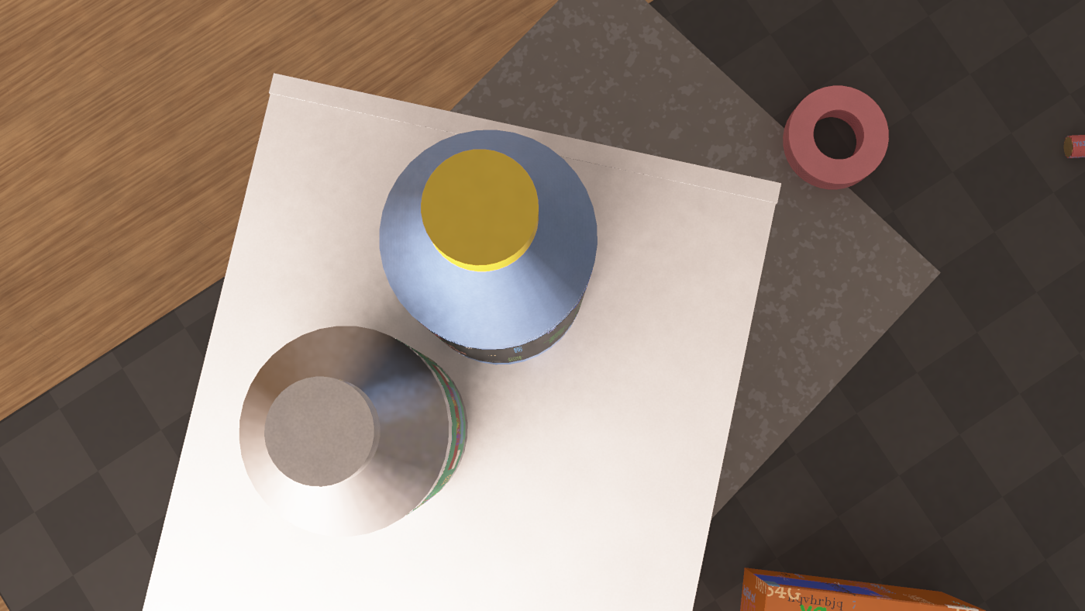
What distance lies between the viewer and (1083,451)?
770 mm

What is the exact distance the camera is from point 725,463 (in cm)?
76.9

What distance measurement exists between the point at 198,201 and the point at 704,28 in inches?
37.21

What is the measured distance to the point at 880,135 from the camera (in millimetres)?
770

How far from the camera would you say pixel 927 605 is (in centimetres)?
68.4

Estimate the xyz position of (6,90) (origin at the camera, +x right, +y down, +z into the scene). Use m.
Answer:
(-0.692, -0.278, 1.579)

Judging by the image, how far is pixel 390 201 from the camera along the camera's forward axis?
35.9cm

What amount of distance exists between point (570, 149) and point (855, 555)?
40.2cm

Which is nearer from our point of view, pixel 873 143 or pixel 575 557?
pixel 575 557

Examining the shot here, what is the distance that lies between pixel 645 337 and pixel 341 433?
17.1cm

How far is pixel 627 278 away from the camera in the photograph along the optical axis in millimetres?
476

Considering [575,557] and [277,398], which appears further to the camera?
[575,557]

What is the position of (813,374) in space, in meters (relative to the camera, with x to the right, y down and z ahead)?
(0.171, 0.043, 0.774)

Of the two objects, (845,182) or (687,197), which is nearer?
(687,197)

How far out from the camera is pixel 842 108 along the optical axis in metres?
0.771

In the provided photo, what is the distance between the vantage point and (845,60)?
2.606 ft

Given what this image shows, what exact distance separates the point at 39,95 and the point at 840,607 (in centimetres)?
128.8
